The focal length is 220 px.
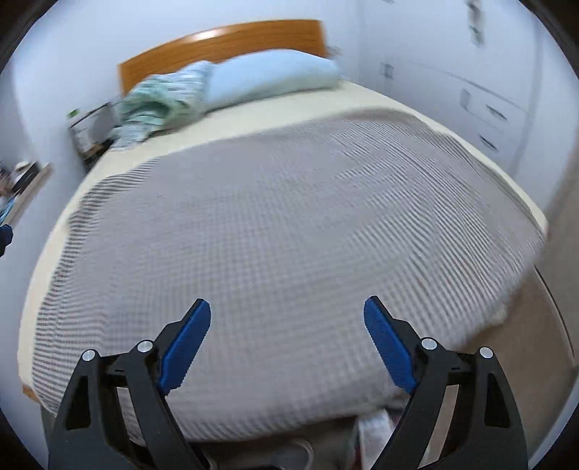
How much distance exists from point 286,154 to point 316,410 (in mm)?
573

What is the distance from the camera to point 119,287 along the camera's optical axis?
31.7 centimetres

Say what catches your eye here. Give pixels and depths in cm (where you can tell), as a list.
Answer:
- cover (290, 217): 40.9 cm
- trash bin (376, 427)

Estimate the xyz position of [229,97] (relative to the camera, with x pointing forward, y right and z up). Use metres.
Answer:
(1.002, -0.315, 0.777)

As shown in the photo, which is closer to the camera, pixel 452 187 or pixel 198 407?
pixel 198 407

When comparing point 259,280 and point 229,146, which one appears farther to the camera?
point 229,146

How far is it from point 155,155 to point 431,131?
1068mm

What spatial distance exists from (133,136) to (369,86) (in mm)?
1984

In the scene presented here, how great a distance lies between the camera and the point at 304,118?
2.547ft

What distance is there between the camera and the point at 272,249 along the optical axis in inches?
14.12

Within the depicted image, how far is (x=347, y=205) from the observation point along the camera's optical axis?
419 mm

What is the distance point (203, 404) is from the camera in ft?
0.694

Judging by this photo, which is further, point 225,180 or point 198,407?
point 225,180

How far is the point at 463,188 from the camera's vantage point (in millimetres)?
432

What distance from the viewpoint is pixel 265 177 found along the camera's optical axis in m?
0.506

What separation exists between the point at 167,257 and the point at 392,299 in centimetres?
37.4

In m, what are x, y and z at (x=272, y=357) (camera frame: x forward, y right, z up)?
(0.246, -0.018, -0.143)

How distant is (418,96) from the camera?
115.1cm
